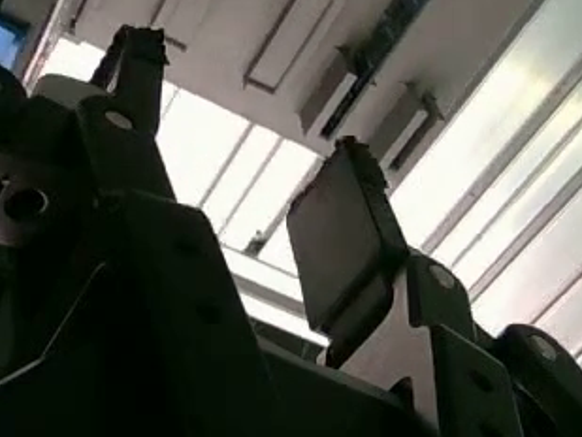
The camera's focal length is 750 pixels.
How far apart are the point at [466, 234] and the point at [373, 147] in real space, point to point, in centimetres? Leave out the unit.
8.6
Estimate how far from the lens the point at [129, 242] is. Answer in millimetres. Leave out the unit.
83
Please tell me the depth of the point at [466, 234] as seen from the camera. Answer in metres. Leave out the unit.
0.403
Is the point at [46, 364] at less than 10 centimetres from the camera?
Yes
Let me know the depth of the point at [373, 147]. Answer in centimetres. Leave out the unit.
34.8
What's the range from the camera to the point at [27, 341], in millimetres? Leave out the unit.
96
